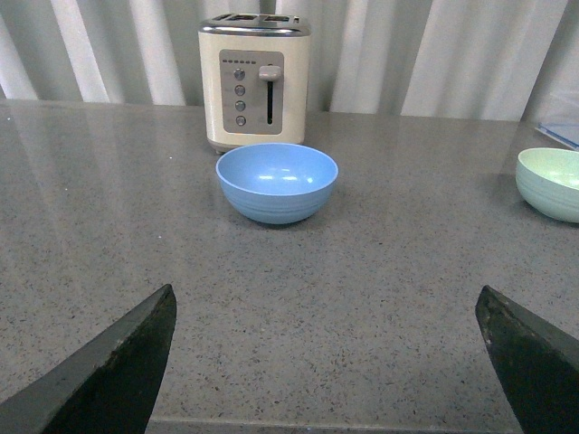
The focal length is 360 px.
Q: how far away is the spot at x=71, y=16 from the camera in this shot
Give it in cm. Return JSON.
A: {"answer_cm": 68.6}
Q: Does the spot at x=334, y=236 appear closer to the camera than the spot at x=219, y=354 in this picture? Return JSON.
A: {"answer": false}
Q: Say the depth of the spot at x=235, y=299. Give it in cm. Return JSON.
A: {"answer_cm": 30.2}
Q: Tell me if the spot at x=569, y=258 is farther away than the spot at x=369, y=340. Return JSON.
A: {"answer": true}
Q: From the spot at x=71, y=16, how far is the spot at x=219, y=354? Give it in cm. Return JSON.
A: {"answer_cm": 74.8}
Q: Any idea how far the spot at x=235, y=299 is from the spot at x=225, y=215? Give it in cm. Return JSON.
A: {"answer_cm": 13.9}
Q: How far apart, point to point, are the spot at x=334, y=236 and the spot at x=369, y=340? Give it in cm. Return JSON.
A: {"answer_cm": 13.9}
